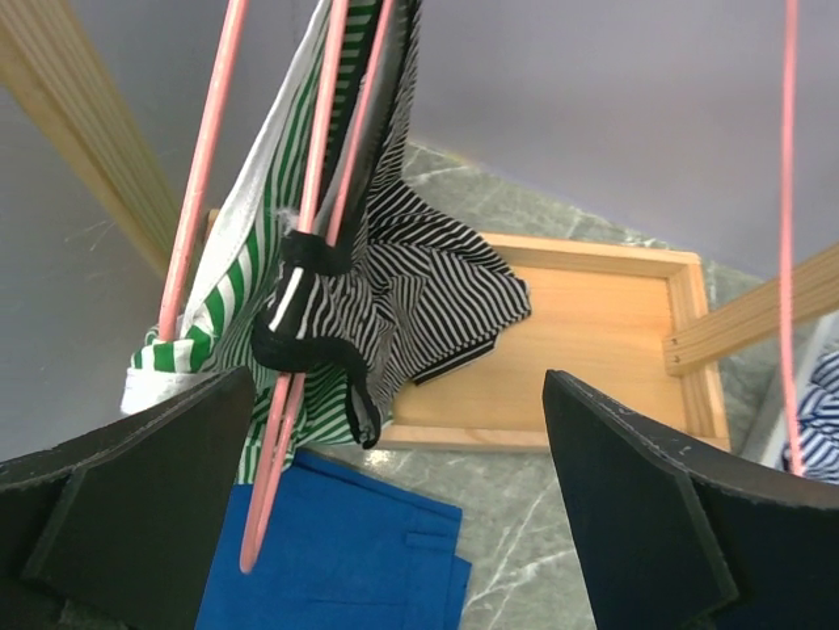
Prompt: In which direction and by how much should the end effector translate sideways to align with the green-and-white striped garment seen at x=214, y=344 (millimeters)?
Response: left: 52 mm

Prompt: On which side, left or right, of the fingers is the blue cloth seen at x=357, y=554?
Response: left

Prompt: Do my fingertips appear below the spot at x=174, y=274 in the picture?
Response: yes

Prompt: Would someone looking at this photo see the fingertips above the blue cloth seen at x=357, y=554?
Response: yes

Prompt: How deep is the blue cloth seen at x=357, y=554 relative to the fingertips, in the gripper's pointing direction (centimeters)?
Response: 5.2 cm

